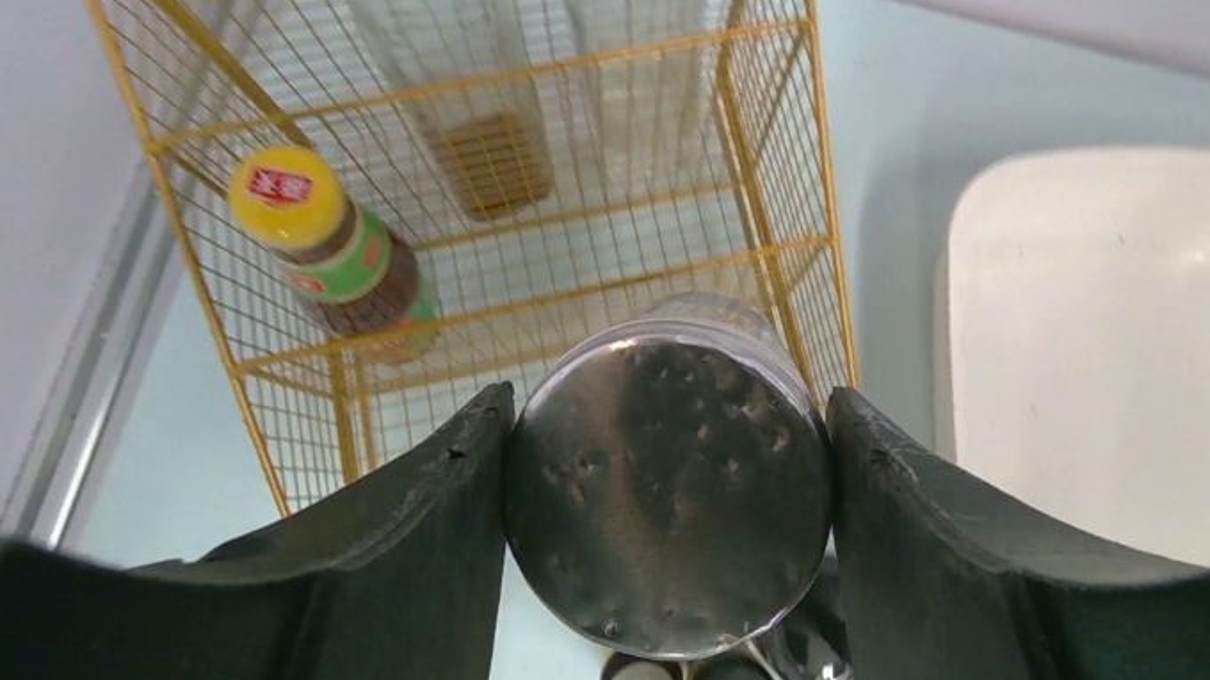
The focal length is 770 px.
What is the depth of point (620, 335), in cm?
12.7
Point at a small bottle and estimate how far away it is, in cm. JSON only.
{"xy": [346, 260], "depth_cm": 27.9}
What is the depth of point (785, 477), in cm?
12.5
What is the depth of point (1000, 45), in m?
0.54
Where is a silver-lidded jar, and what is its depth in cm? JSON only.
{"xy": [664, 497], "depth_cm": 12.7}
